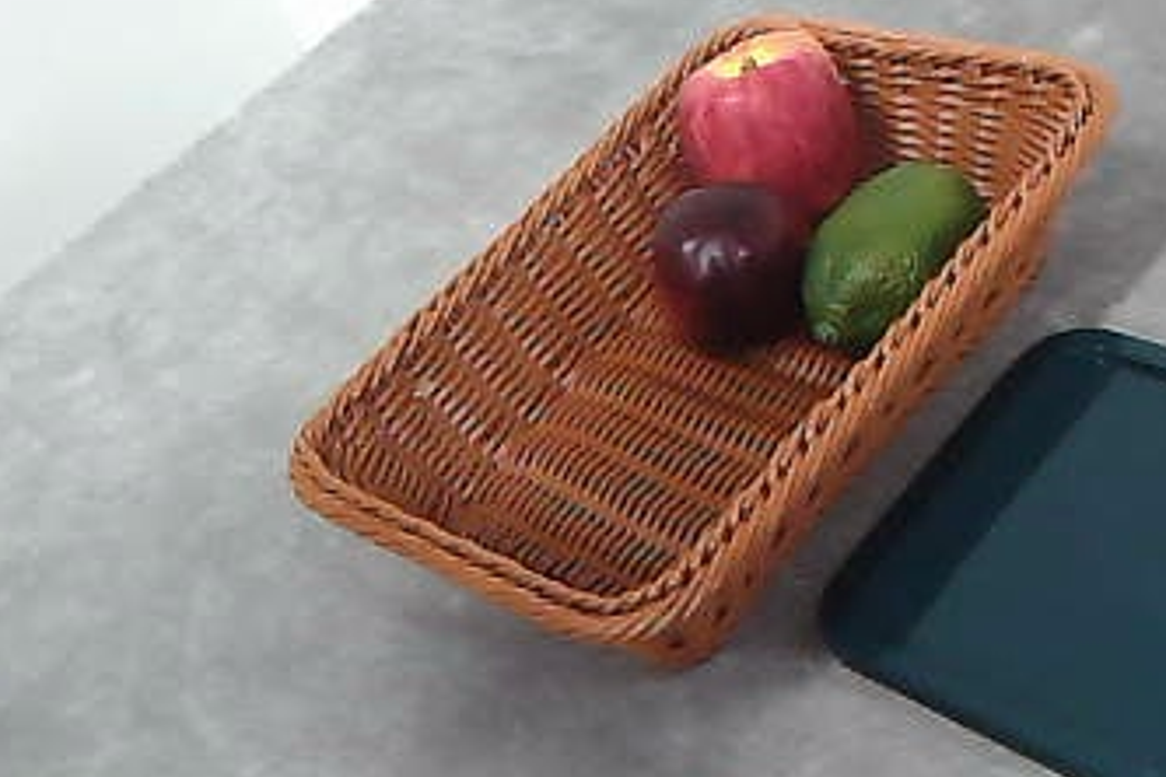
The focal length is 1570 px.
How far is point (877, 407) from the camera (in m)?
0.522
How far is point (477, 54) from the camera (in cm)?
84.4
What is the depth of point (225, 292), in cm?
76.6
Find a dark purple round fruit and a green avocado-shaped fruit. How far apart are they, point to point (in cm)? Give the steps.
Dark purple round fruit: at (726, 264), depth ≈ 56.8 cm
Green avocado-shaped fruit: at (891, 250), depth ≈ 54.8 cm
Offset in the image plane ≈ 5.7 cm
Depth offset = 56.8 - 54.8 = 2.0 cm
Distance = sqrt(offset in the image plane^2 + depth offset^2) = sqrt(5.7^2 + 2.0^2) = 6.0 cm
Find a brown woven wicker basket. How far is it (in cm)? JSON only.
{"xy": [561, 449], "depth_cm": 60.7}
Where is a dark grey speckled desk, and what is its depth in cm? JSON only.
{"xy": [267, 628], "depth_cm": 60.5}
